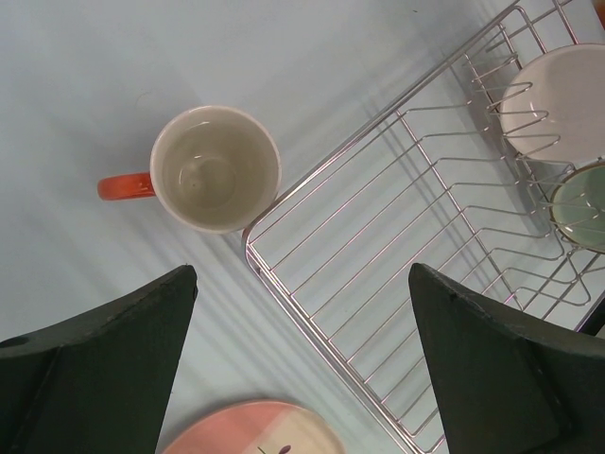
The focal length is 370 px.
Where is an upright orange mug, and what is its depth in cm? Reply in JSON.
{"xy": [216, 168], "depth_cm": 32.4}
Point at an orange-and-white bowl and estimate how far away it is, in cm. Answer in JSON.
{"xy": [553, 99], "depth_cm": 37.2}
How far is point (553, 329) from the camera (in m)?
0.081
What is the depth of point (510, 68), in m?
0.447
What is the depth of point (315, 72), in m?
0.360
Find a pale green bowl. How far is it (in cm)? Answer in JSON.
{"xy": [581, 194], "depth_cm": 39.7}
